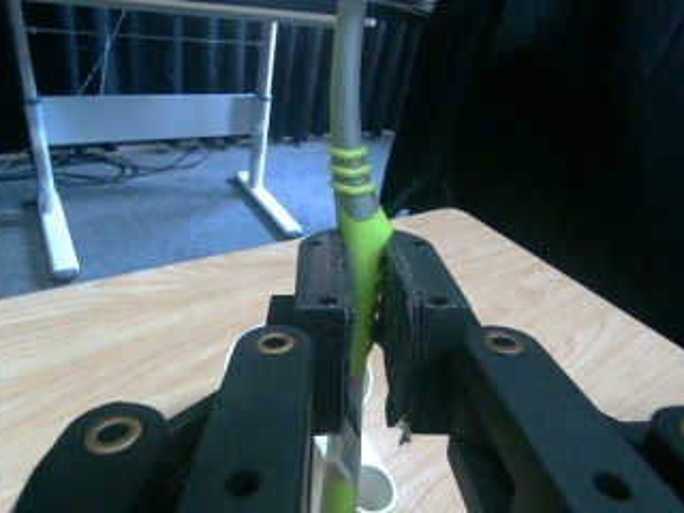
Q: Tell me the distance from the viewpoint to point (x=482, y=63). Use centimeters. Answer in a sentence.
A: The distance from the camera to point (x=482, y=63) is 130.0 centimeters.
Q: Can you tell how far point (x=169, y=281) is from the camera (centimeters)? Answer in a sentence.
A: The distance between the lens and point (x=169, y=281) is 41.5 centimeters.
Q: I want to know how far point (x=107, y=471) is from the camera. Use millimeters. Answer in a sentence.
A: The distance between the lens and point (x=107, y=471) is 50 millimeters.
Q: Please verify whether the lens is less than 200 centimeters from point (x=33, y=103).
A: yep
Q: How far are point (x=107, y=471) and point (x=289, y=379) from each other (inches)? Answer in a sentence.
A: In the real scene, point (x=107, y=471) and point (x=289, y=379) are separated by 1.0 inches, point to point.
